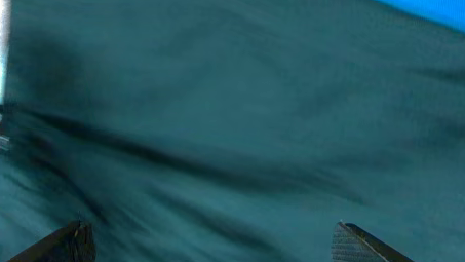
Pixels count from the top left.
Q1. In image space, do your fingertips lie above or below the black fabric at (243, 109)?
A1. below

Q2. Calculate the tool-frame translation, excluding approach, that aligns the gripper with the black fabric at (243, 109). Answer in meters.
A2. 0.026 meters right, then 0.047 meters down

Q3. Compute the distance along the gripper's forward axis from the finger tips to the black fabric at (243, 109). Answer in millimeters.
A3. about 198 millimeters

